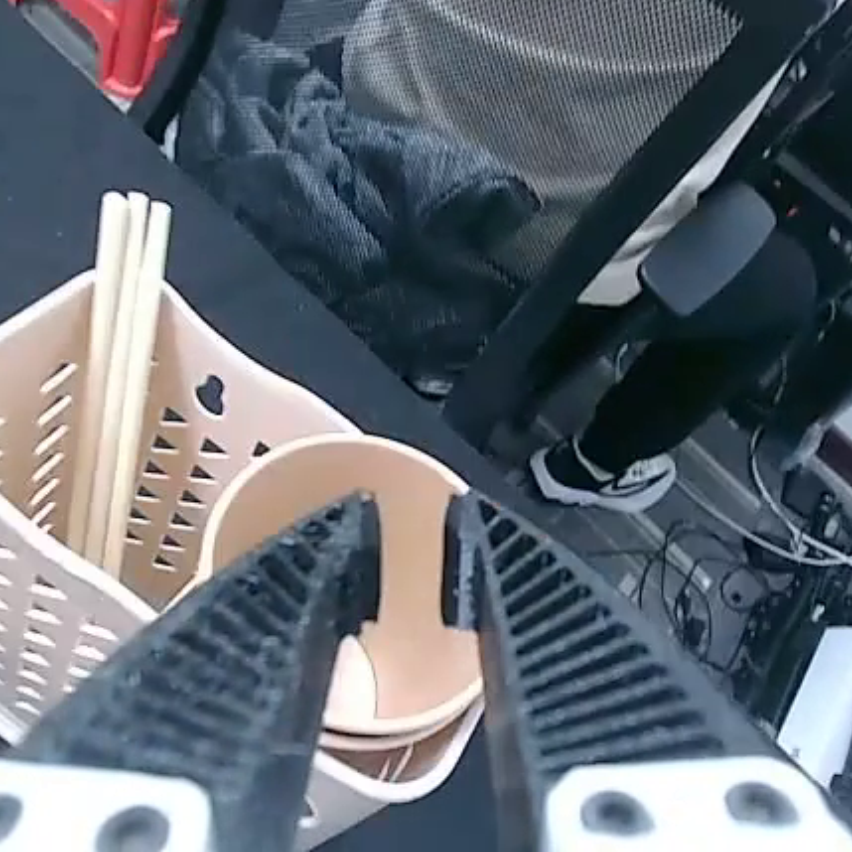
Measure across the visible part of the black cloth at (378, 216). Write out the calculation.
True size: about 33.3 cm
Edges: (198, 85), (507, 310)
Size in the image = sqrt((507 - 198)^2 + (310 - 85)^2) = 382 px
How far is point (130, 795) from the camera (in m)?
0.07
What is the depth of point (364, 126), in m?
0.72
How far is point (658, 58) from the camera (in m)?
0.56
